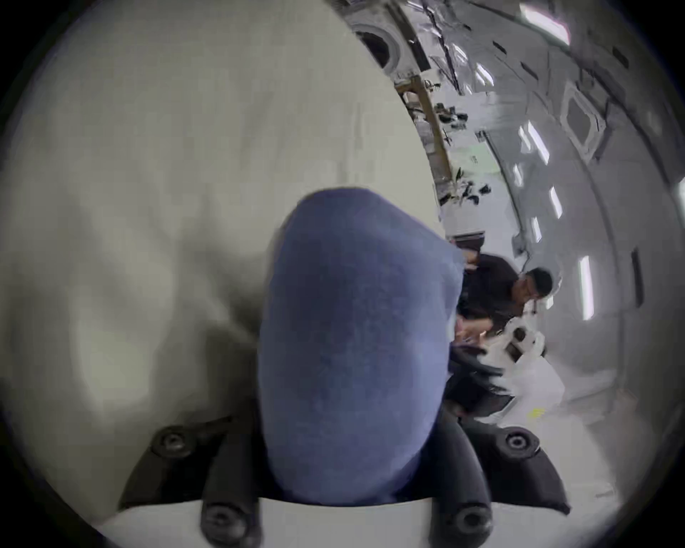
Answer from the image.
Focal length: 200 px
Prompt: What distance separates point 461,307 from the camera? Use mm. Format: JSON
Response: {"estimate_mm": 1161}

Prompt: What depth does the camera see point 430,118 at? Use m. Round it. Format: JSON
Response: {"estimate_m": 1.22}

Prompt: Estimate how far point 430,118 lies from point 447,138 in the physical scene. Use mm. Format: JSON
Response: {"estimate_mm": 3152}

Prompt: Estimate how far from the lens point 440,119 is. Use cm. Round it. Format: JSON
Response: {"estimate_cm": 309}

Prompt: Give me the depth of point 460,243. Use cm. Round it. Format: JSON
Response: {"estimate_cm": 440}

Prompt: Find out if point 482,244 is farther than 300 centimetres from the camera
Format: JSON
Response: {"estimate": true}

